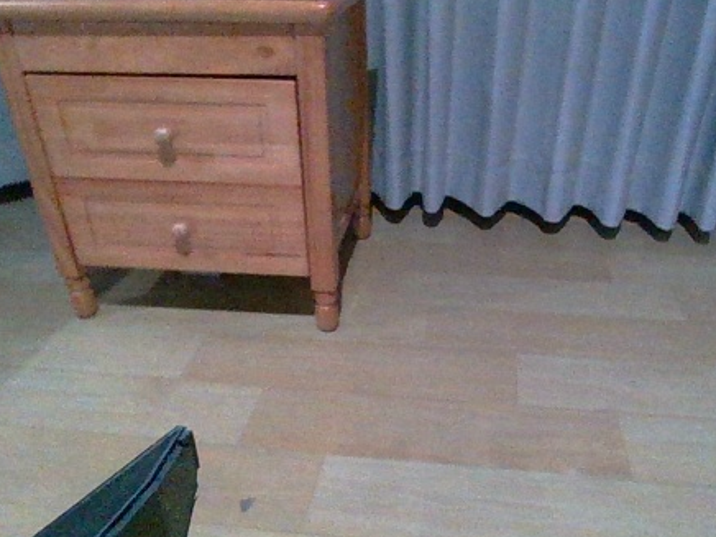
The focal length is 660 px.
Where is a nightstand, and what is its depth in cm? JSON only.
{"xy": [192, 109], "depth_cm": 84.7}
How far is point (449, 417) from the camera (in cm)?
91.4
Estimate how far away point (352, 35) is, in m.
0.93
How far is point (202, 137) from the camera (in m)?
0.86
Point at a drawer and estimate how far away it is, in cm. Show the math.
Location: (107, 127)
Edge pixels: (40, 127), (298, 133)
Span in the image = √((298 − 40)² + (133 − 127)²) = 258 px
Actual span ≈ 35.3 cm
Distance = focal length × actual span ÷ span in the image = 660 × 35.3 ÷ 258 = 90.3 cm
